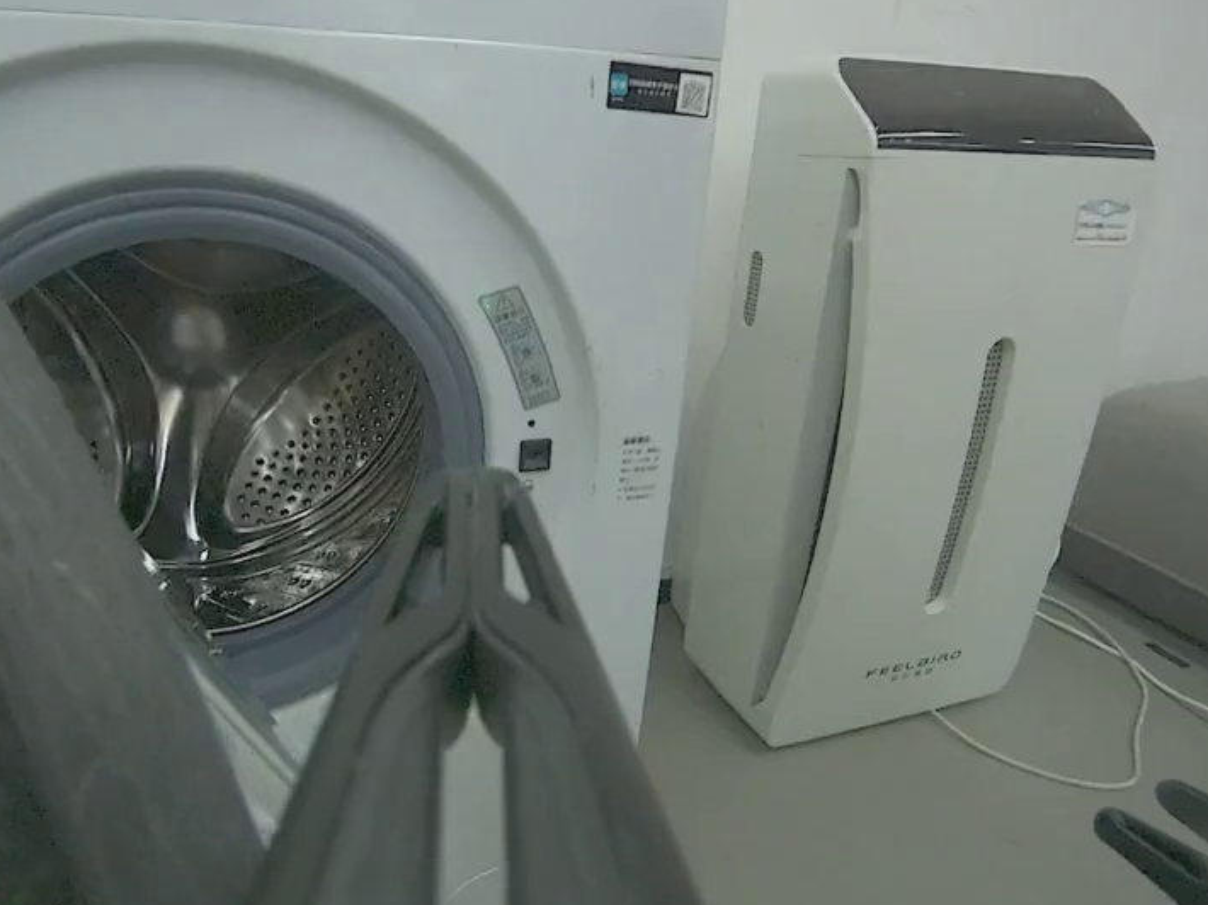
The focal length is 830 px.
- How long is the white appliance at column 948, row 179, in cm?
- 74.3 cm
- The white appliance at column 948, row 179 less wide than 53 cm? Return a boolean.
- true
